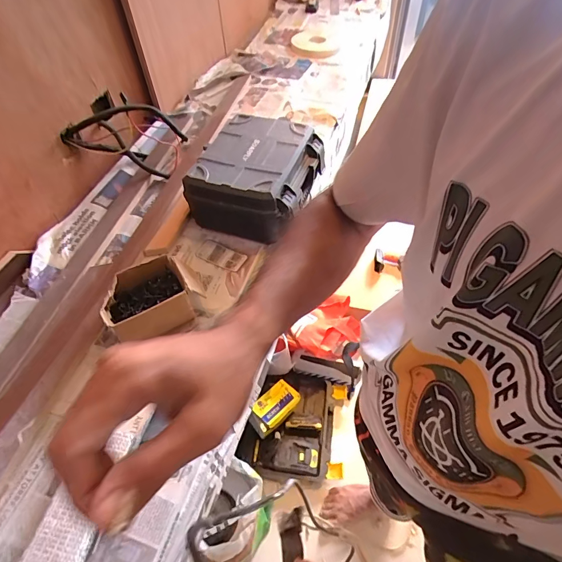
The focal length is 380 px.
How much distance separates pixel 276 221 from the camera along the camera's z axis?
72.4 centimetres

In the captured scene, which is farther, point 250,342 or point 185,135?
point 185,135

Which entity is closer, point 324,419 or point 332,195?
point 332,195

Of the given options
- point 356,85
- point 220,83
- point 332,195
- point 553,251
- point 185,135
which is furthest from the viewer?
point 356,85

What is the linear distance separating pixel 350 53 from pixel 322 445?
136.0cm

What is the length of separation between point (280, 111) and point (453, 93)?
0.960 metres

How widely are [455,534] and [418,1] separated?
108.06 inches

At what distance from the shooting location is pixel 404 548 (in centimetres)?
108.5

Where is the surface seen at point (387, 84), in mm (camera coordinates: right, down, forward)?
(690, -1272, 2440)

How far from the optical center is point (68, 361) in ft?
2.023

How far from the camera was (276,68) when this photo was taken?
4.104ft

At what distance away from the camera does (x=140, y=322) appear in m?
0.599

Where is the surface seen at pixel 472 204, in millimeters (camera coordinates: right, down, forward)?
(115, -46, 227)

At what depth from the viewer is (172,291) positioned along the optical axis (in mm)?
676

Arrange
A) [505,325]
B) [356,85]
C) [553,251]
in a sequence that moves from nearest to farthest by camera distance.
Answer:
[553,251], [505,325], [356,85]

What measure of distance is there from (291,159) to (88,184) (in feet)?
1.661

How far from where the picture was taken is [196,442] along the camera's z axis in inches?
7.67

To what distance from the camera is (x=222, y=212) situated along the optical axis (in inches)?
29.95

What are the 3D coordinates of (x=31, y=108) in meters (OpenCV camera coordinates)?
(-0.491, -0.339, 0.740)

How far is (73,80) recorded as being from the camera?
0.780m

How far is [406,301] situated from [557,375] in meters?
0.177

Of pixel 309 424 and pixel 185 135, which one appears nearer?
pixel 185 135

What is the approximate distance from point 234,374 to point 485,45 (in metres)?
0.232
